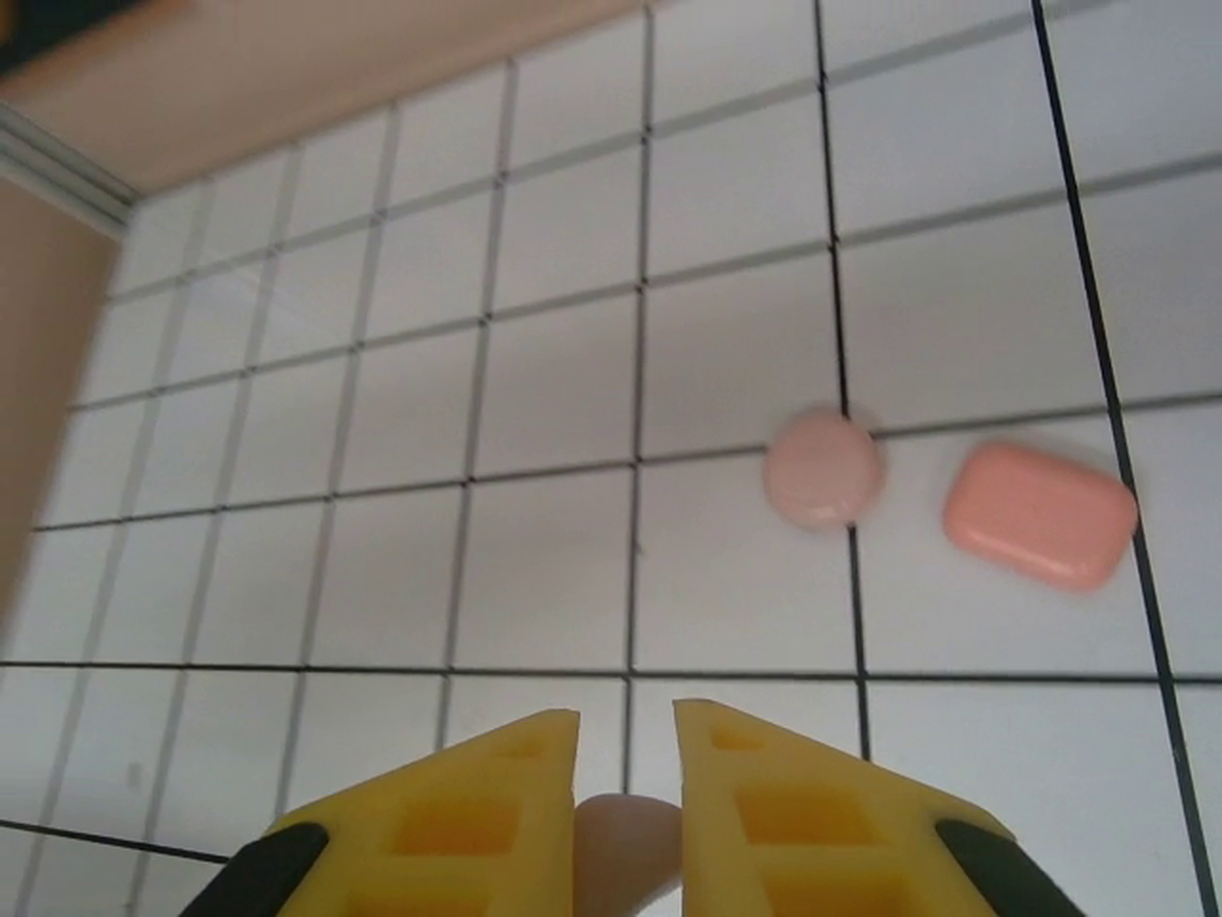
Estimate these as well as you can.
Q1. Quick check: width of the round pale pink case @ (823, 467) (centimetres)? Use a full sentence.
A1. The true width of the round pale pink case @ (823, 467) is 4.8 centimetres.

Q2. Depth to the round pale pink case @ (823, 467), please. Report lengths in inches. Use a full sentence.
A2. The round pale pink case @ (823, 467) appears at a camera distance of 12.1 inches.

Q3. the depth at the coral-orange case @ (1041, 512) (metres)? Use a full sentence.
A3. From the viewpoint of this photo, the coral-orange case @ (1041, 512) is 0.267 metres away.

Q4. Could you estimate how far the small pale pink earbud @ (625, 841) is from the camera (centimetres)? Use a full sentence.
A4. Relative to the camera, the small pale pink earbud @ (625, 841) sits at a depth of 9.0 centimetres.

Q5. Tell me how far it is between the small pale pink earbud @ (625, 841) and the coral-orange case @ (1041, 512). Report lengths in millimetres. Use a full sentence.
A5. A straight line from the small pale pink earbud @ (625, 841) to the coral-orange case @ (1041, 512) would be 235 millimetres long.

